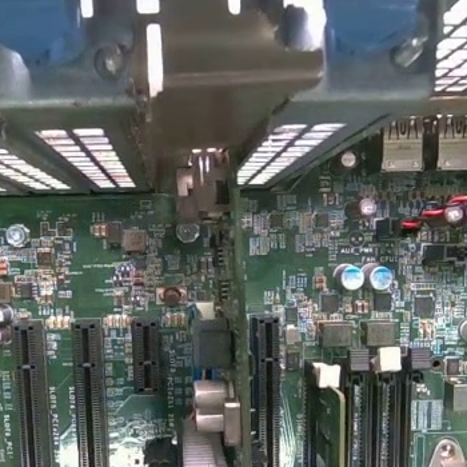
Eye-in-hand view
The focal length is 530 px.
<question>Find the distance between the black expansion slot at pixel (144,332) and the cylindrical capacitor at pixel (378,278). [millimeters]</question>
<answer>82</answer>
